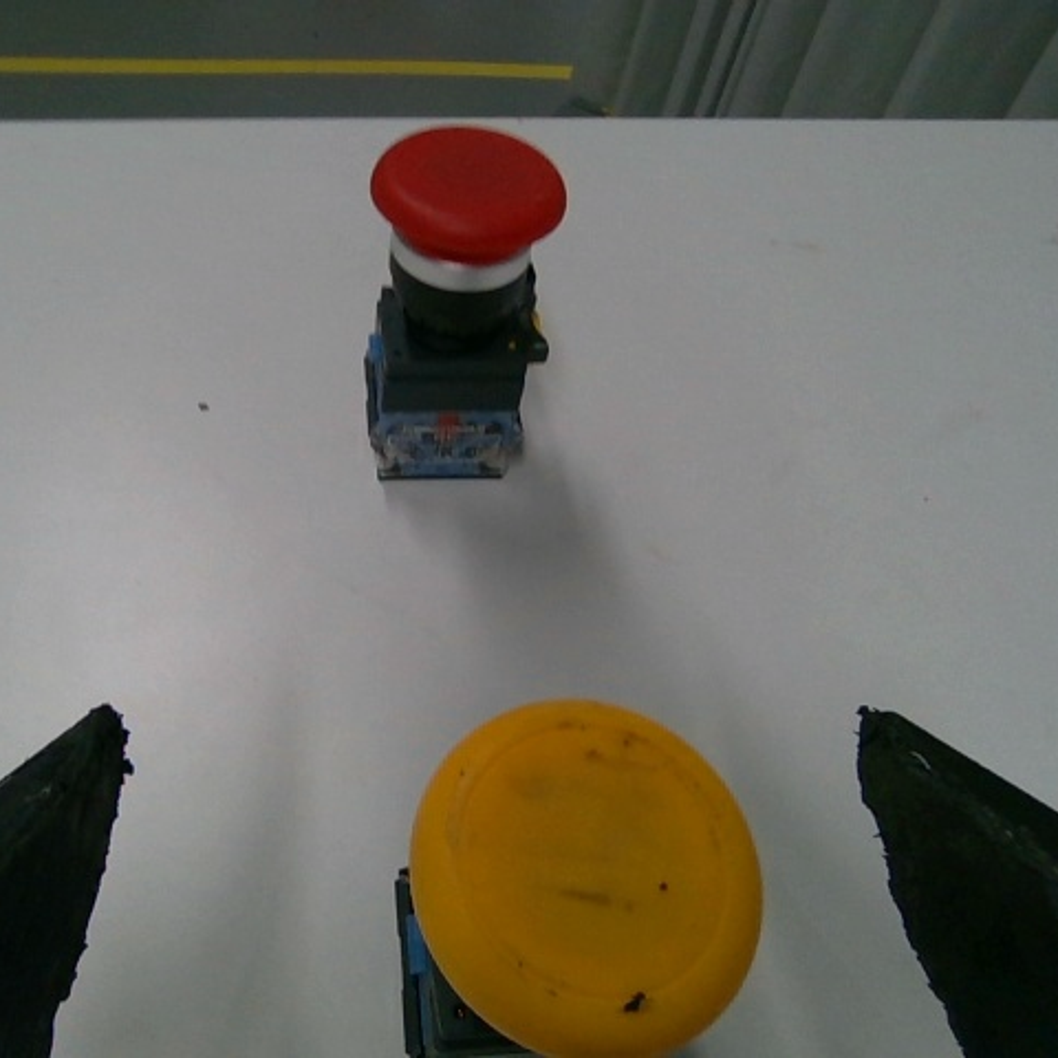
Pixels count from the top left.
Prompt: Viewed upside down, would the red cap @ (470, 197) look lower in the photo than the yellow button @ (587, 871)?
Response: yes

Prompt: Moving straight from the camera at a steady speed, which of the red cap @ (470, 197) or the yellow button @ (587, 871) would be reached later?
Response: the red cap

